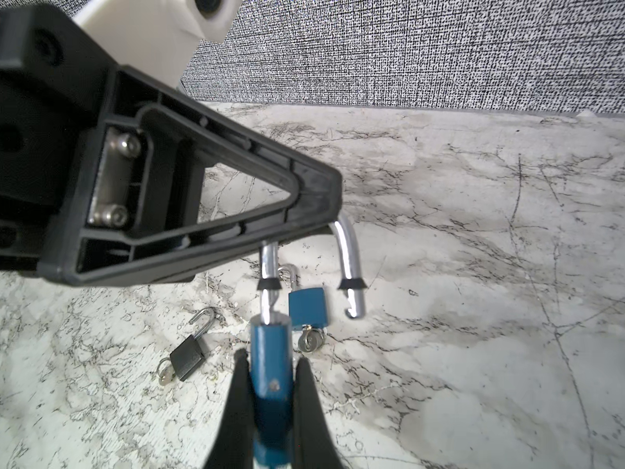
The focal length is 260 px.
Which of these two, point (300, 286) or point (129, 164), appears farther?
point (300, 286)

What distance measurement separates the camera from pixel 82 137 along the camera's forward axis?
71mm

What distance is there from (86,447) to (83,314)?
6.27 inches

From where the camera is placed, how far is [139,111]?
0.238 ft

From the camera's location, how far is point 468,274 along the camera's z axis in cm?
26.6

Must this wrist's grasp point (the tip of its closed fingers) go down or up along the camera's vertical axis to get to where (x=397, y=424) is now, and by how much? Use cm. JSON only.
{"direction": "down", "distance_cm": 8.6}

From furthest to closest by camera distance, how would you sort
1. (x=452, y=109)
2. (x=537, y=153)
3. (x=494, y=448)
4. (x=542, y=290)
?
(x=452, y=109) > (x=537, y=153) > (x=542, y=290) > (x=494, y=448)

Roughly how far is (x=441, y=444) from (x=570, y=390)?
95 millimetres

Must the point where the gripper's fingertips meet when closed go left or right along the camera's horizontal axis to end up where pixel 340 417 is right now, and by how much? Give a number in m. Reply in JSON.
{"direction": "right", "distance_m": 0.033}

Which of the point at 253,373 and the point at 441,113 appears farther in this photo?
the point at 441,113

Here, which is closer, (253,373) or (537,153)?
(253,373)

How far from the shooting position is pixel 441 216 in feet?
1.007

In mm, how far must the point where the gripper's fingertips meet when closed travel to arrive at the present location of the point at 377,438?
158

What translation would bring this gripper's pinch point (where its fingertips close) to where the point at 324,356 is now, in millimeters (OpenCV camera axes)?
(22, 57, 151)

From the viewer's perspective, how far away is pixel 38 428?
0.250 metres

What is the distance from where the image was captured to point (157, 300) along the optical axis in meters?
0.314

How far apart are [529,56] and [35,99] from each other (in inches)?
19.43

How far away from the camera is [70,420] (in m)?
0.250

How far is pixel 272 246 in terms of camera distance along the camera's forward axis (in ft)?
0.277

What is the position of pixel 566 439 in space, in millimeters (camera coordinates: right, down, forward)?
(160, 122, 195)

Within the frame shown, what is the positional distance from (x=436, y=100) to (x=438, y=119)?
62 mm

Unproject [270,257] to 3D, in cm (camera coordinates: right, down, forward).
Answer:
(-1.4, 0.7, 8.4)

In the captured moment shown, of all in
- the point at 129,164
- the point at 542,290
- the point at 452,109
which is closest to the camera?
the point at 129,164

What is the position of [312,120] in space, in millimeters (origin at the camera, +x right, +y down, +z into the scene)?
(-3, -193, 472)

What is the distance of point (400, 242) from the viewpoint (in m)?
0.298

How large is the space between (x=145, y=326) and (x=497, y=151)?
469mm

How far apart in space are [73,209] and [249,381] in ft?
0.230
